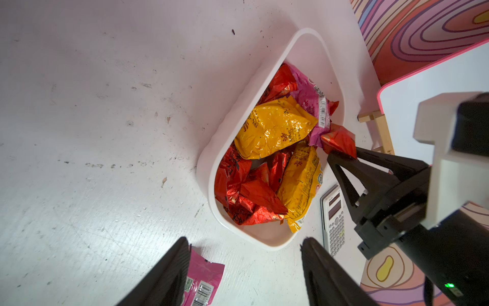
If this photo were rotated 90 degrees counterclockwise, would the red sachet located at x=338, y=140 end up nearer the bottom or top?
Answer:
top
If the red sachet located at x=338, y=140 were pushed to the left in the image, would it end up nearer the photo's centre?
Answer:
yes
